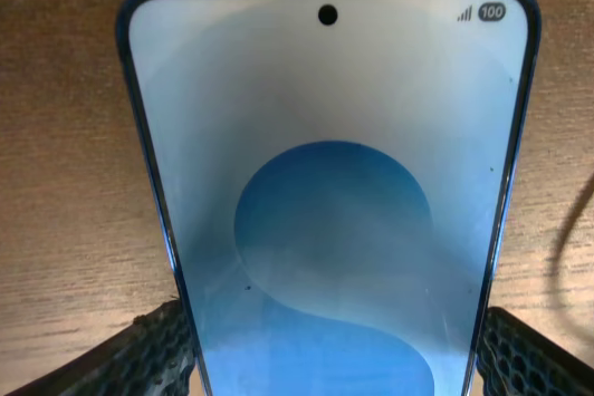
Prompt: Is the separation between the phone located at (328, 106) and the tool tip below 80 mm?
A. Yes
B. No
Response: A

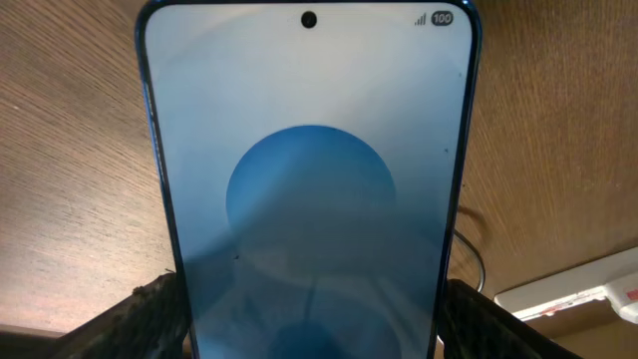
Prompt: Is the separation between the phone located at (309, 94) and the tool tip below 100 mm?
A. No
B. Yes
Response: B

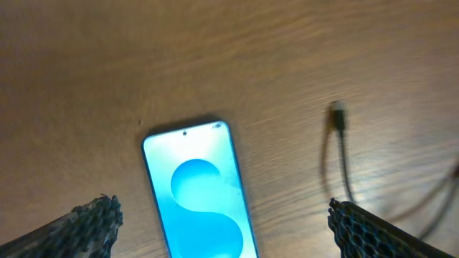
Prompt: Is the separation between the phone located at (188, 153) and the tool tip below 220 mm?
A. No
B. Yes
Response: B

